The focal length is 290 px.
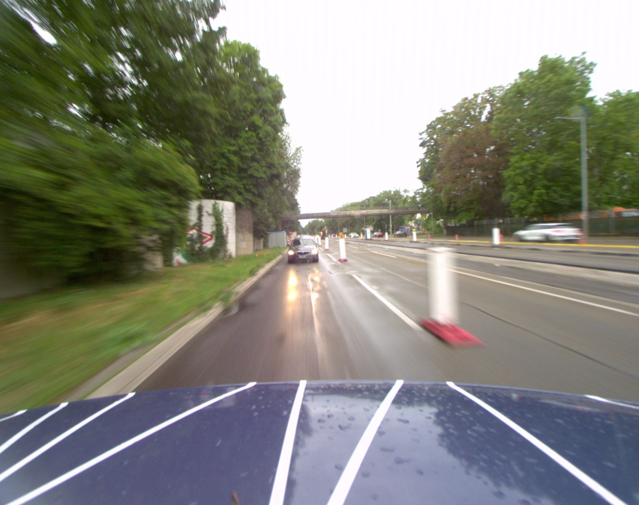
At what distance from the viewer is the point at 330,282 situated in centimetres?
980

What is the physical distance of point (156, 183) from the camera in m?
7.44

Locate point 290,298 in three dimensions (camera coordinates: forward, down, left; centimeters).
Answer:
(765, 120, 81)

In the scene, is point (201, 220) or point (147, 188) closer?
point (147, 188)

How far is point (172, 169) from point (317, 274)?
6627 millimetres

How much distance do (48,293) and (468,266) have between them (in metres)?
14.3

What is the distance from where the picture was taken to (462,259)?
49.3 feet

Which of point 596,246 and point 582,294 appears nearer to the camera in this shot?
point 582,294

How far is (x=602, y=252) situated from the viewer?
14.9 metres

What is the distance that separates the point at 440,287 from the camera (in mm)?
8255

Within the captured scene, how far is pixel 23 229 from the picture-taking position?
19.7 feet

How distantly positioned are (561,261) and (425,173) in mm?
49222

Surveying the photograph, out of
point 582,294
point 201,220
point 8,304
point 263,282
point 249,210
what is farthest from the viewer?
point 249,210

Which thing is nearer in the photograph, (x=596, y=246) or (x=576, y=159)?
(x=596, y=246)

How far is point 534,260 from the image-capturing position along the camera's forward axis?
12.7 m

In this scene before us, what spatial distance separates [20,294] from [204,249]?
11925 mm

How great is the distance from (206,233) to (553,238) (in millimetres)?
24308

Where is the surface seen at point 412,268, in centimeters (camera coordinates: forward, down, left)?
(1224, 66, -380)

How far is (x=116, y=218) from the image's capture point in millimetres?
6610

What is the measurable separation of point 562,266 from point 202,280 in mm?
13045

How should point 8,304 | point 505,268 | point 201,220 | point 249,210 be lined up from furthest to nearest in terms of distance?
point 249,210
point 201,220
point 505,268
point 8,304

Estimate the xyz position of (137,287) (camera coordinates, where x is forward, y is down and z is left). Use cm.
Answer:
(901, 112, 595)

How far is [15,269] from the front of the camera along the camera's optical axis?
6.70 m
